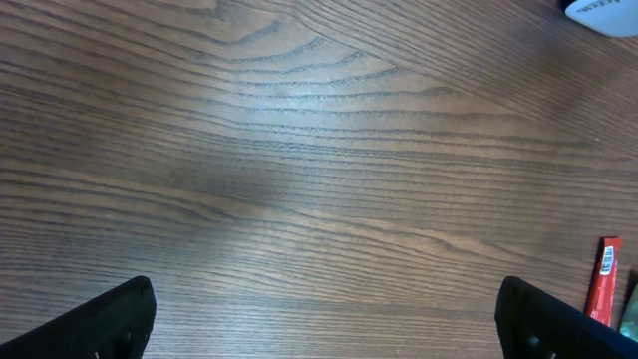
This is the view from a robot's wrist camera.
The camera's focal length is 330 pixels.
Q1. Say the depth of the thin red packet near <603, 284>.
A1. 37.4 cm.

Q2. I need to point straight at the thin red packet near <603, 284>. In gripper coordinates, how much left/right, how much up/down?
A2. 33.0 cm right / 20.2 cm down.

